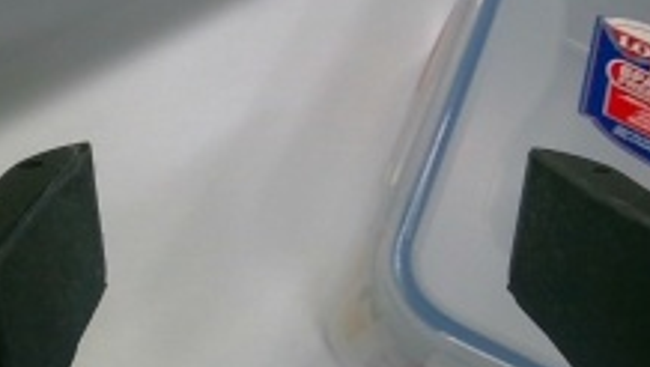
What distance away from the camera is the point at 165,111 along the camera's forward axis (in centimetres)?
22.9

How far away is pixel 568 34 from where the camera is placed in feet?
0.659

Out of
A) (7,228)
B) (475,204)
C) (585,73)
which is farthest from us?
(585,73)

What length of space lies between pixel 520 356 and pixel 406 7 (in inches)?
7.16

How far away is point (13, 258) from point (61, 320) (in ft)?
0.057

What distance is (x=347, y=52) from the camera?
0.267 m

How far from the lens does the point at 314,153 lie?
24.0 cm

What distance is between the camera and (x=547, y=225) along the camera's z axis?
0.103 metres

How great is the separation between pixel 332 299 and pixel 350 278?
1.1cm

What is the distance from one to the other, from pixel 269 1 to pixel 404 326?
16.7 cm

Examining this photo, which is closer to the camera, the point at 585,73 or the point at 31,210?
the point at 31,210

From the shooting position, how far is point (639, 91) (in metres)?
0.199

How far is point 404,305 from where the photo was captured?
0.477 ft

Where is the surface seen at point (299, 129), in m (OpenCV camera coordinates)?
(-0.010, -0.020, 0.243)

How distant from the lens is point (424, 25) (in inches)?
11.31

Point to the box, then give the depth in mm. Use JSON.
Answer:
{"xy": [621, 147], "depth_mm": 186}

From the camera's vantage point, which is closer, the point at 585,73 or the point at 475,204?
the point at 475,204

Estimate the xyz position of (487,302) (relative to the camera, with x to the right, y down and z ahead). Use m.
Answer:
(0.037, 0.028, 0.152)
